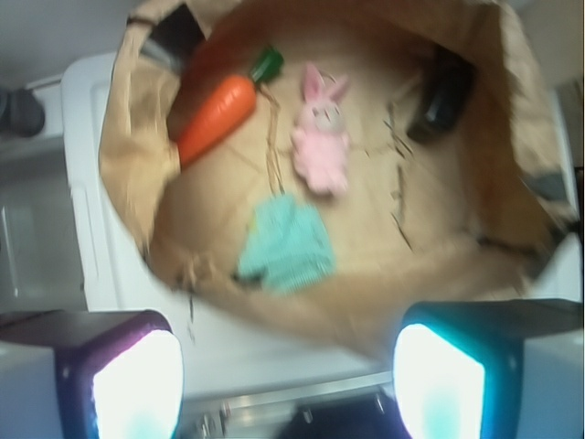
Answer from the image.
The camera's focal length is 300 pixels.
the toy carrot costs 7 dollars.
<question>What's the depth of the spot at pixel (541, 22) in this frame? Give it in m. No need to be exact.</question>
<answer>0.22 m</answer>
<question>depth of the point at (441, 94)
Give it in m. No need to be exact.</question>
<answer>0.21 m</answer>
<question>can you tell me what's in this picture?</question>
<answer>a robot's gripper is over an open brown paper bag holding a few items, including a toy bunny, a carrot, a teal cloth and a dark object.</answer>
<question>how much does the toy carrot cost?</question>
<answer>it costs 7 dollars.</answer>
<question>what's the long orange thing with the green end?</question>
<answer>it's a carrot, probably a toy one.</answer>
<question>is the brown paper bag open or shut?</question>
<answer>wide open</answer>
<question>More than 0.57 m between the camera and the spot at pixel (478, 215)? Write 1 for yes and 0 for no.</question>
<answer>0</answer>
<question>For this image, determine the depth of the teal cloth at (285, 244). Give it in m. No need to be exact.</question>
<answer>0.24 m</answer>
